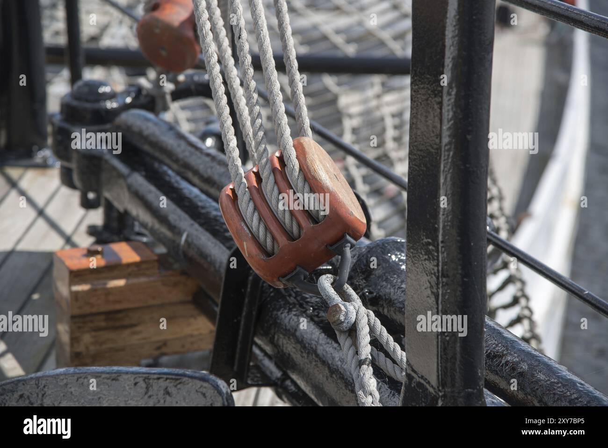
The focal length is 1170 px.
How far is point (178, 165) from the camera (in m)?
2.82
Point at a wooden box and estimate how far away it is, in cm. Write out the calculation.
Pixel: (123, 307)
Edge pixels: (54, 291), (213, 326)
Span in pixels = √((213 - 54)² + (326 - 291)²) = 163 px
Physical span ≈ 38.6 cm
Depth = focal length × physical span / span in pixels = 1170 × 38.6 / 163 = 277.1 cm
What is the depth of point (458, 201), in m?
1.49
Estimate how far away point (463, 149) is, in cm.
146.8
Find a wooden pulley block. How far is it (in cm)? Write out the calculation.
Pixel: (310, 229)
Edge pixels: (245, 257), (342, 176)
Span in pixels = √((342 - 245)² + (257 - 176)²) = 126 px
Physical span ≈ 18.5 cm
Depth = focal length × physical span / span in pixels = 1170 × 18.5 / 126 = 171.8 cm
